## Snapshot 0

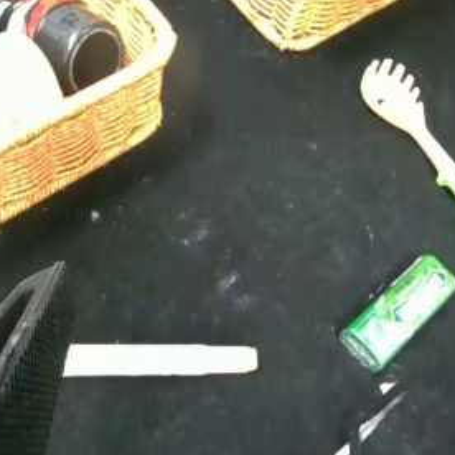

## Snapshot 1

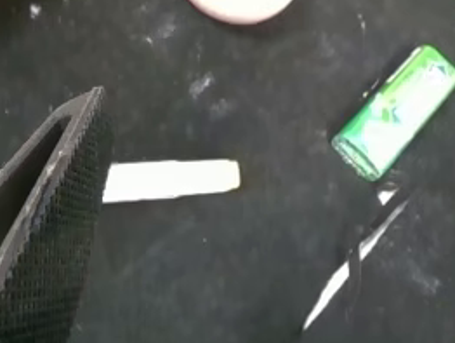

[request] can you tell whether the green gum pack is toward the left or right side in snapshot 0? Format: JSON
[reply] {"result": "right"}
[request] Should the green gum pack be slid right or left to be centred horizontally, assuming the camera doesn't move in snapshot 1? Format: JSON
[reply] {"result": "left"}
